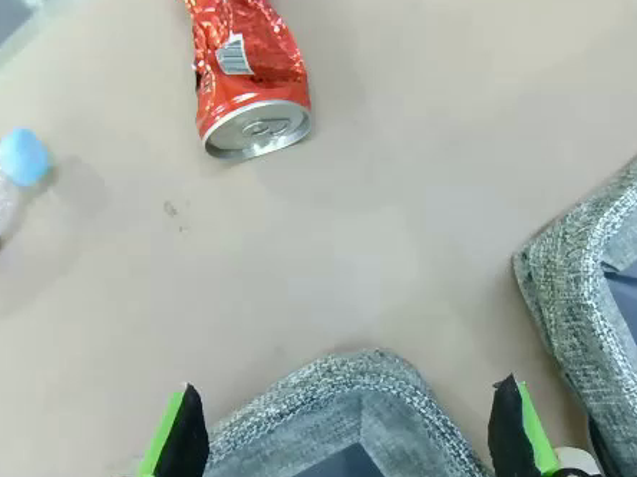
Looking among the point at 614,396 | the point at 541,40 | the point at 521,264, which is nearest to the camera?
the point at 614,396

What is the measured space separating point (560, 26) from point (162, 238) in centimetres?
24.2

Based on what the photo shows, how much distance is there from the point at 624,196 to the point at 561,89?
4.49 inches

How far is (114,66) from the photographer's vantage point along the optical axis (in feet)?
0.93

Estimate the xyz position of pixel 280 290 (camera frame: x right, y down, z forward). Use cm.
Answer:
(-1.8, 2.5, 24.7)

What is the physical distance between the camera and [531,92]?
0.24 meters

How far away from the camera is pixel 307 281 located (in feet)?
0.81

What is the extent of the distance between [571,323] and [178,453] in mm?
131

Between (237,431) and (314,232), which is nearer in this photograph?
(237,431)

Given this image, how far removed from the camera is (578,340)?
0.16m

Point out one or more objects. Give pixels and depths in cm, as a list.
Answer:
- counter (454, 125): 24.7 cm

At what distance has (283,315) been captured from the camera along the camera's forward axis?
0.24m

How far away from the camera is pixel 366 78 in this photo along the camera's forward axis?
0.845 feet

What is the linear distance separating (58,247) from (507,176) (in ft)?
0.80

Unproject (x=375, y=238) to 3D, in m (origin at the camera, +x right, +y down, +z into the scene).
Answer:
(0.027, 0.000, 0.244)

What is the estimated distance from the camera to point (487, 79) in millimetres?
248

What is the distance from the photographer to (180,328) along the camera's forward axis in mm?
252

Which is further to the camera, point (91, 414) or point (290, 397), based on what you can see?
point (91, 414)
